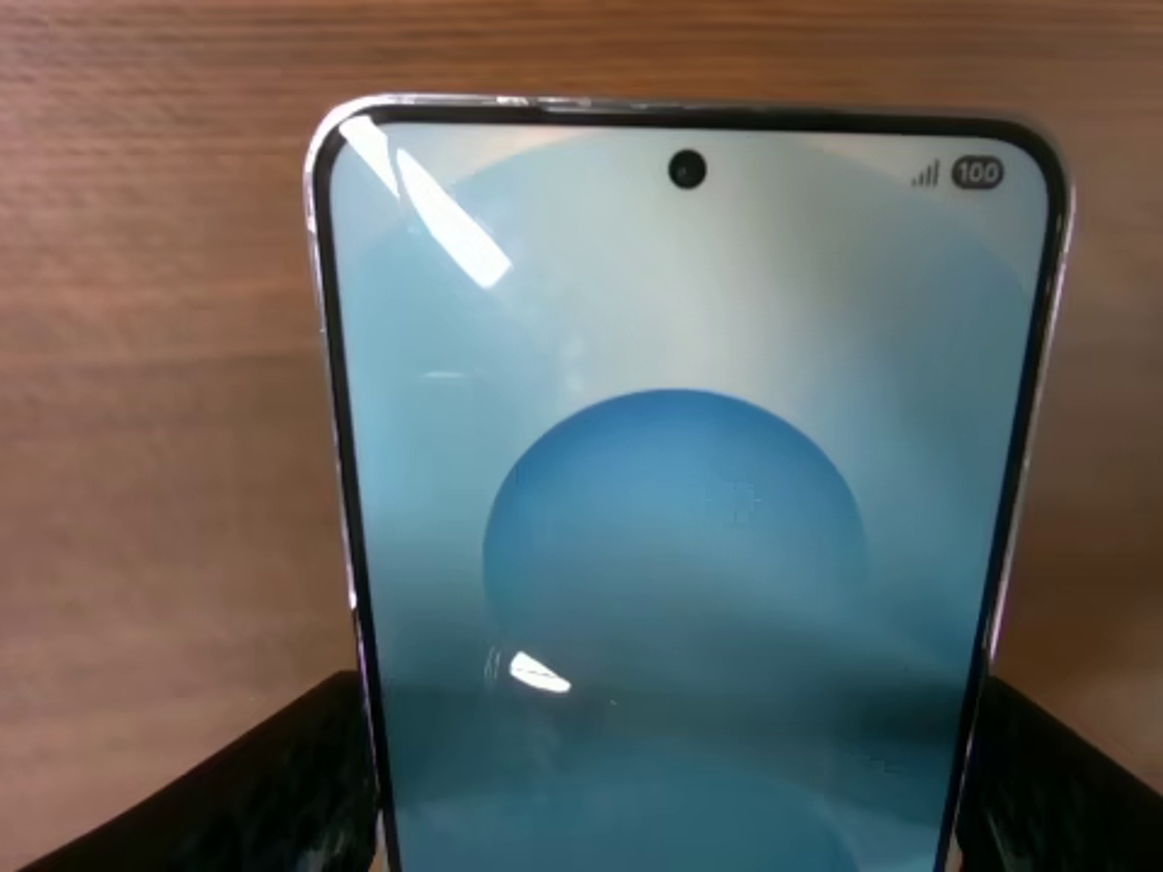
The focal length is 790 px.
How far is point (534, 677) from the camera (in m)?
0.089
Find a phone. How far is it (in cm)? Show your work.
Position in the image: (686, 311)
Edges: (340, 483), (1018, 483)
Span in the image = 1018 - 340 = 678 px
Actual span: about 7.1 cm
Depth = focal length * actual span / span in the image = 790 * 7.1 / 678 = 8.3 cm
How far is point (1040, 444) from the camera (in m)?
0.194
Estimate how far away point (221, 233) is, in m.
0.148
